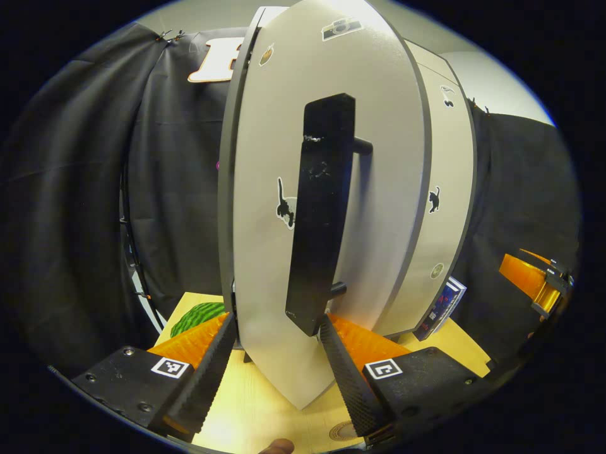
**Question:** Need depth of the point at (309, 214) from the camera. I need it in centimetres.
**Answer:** I'd estimate 11.6 centimeters.

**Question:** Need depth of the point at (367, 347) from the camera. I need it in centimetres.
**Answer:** I'd estimate 9.1 centimeters.

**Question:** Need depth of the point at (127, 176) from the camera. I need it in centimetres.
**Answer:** I'd estimate 43.0 centimeters.

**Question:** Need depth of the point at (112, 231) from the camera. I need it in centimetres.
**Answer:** I'd estimate 40.0 centimeters.

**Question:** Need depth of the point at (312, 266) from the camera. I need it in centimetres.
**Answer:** I'd estimate 12.0 centimeters.

